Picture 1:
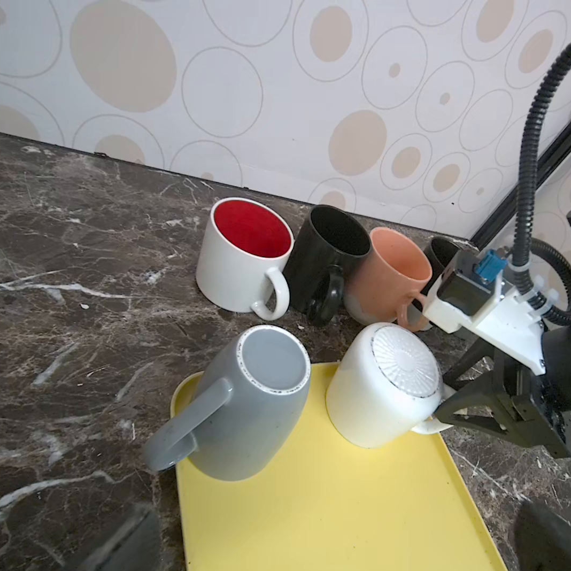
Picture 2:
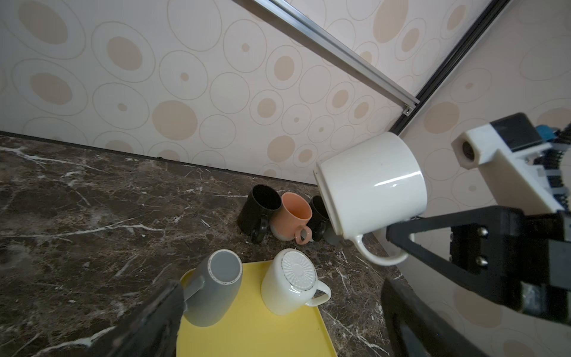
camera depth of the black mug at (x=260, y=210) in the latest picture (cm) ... 44.6
